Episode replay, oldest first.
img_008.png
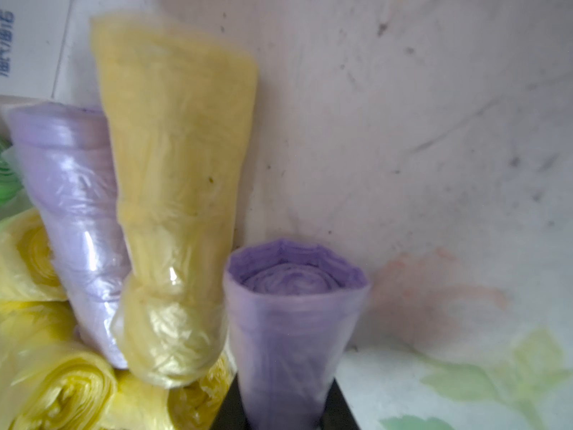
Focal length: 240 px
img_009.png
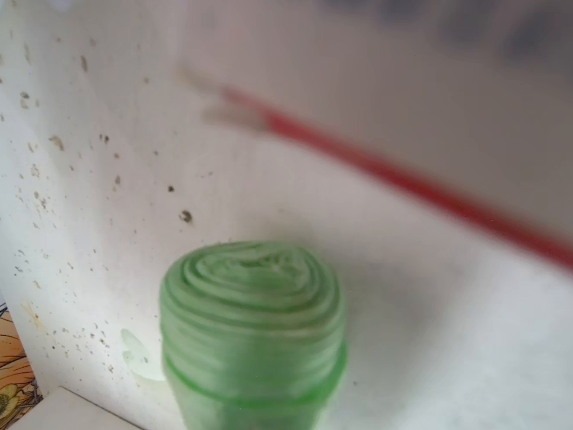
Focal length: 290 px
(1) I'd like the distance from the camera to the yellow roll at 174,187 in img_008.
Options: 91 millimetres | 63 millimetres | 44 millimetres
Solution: 63 millimetres
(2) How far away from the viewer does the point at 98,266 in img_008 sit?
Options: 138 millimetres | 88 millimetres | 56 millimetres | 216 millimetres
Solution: 88 millimetres
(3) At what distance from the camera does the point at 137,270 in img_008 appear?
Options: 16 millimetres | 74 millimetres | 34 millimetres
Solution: 74 millimetres
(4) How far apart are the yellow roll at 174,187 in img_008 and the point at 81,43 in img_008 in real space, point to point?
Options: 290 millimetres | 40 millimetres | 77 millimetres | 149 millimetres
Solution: 77 millimetres
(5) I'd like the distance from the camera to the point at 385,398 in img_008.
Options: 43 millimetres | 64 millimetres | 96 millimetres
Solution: 96 millimetres
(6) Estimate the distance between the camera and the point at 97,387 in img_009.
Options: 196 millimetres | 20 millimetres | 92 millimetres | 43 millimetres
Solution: 196 millimetres
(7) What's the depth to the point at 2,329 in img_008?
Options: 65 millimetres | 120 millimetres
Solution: 120 millimetres
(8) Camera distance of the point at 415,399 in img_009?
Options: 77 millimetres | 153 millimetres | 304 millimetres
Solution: 77 millimetres
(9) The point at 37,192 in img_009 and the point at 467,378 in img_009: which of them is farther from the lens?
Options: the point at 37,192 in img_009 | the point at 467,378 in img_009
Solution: the point at 37,192 in img_009
